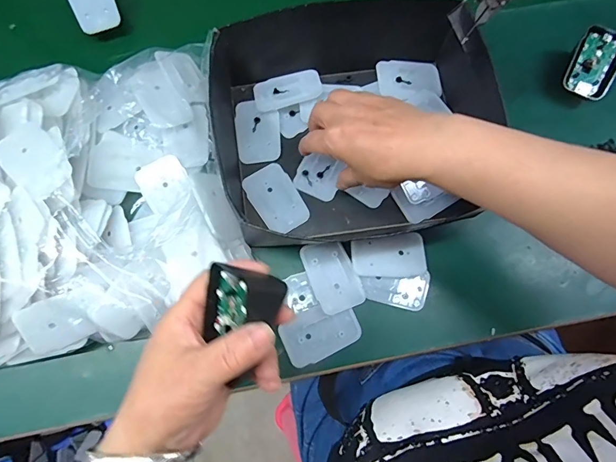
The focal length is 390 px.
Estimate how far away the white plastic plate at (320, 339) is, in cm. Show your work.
Edges: (284, 348), (356, 317)
True size ≈ 7.1 cm
Size in the image = √((356 − 284)² + (348 − 317)²) = 78 px
Distance from the camera = focal length × true size ÷ size in the image = 390 × 7.1 ÷ 78 = 35.5 cm
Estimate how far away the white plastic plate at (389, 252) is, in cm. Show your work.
Edges: (351, 262), (425, 252)
True size ≈ 7.1 cm
Size in the image = √((425 − 351)² + (262 − 252)²) = 75 px
Distance from the camera = focal length × true size ÷ size in the image = 390 × 7.1 ÷ 75 = 36.9 cm
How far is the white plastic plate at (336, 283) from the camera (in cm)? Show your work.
Edges: (319, 244), (345, 310)
True size ≈ 6.7 cm
Size in the image = √((345 − 319)² + (310 − 244)²) = 71 px
Distance from the camera = focal length × true size ÷ size in the image = 390 × 6.7 ÷ 71 = 36.8 cm
